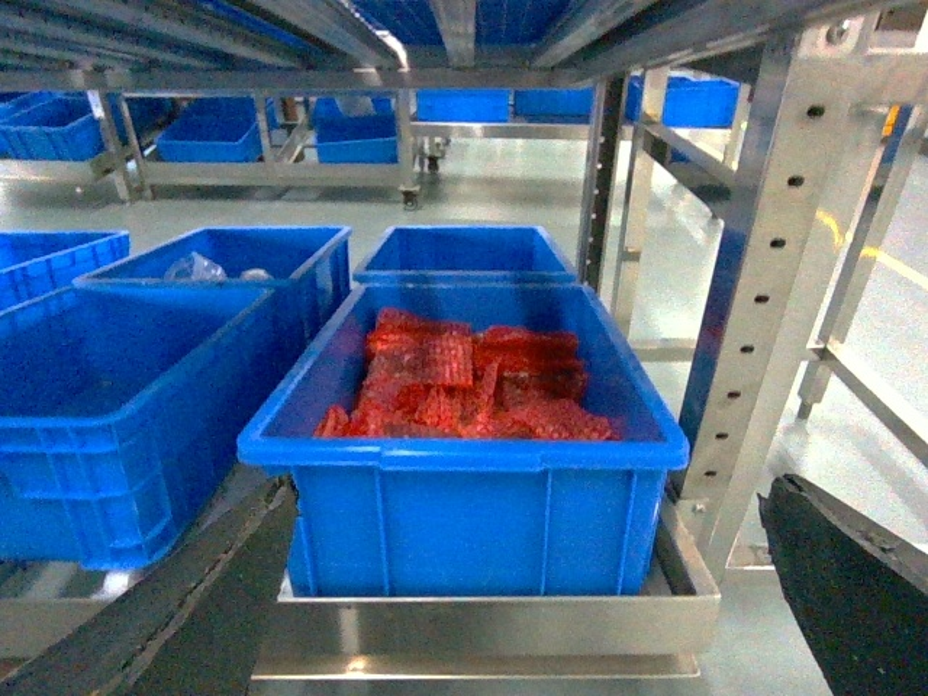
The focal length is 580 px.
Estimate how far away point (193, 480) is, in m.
0.609
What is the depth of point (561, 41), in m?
0.732
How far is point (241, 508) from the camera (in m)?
0.087
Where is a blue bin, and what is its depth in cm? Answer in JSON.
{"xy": [424, 254], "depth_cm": 130.1}
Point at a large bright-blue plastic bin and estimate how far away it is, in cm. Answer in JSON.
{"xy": [403, 518], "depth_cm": 46.9}
